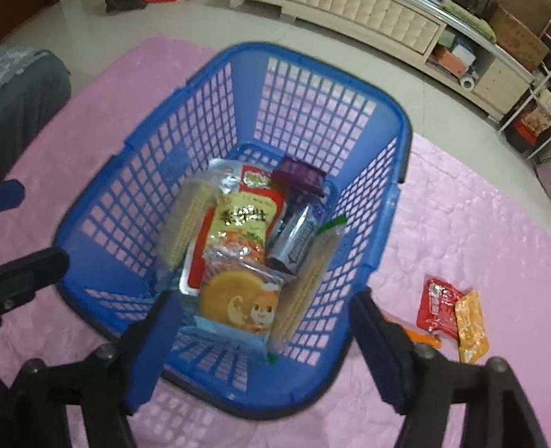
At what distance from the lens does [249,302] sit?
0.179 metres

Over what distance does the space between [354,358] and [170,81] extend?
41.9cm

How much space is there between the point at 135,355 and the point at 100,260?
4.88 inches

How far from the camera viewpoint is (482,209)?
0.340m

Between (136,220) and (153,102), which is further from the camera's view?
(153,102)

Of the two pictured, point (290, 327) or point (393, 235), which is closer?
point (290, 327)

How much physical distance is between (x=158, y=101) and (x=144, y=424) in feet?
1.243

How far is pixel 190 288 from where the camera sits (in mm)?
194

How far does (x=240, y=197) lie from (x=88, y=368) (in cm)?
19.0

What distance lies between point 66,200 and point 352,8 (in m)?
1.411

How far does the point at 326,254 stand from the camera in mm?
221

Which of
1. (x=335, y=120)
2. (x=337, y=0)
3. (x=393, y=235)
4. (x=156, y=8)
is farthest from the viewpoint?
(x=156, y=8)

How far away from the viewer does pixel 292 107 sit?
264 millimetres

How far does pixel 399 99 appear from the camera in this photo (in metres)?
1.061

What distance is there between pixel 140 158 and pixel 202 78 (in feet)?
0.263

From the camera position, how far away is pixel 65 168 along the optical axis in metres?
0.270

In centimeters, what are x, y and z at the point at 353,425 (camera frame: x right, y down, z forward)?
(7.7, 19.2, 21.1)

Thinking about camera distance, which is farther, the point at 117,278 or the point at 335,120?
the point at 335,120

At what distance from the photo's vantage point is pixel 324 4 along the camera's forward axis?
3.466 feet

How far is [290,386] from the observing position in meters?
0.123

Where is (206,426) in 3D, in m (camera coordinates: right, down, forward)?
(-0.058, 0.177, 0.194)

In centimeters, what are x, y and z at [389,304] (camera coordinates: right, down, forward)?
(11.9, 8.3, 26.7)

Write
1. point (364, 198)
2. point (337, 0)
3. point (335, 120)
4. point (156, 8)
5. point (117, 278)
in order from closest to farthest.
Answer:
point (117, 278), point (364, 198), point (335, 120), point (337, 0), point (156, 8)
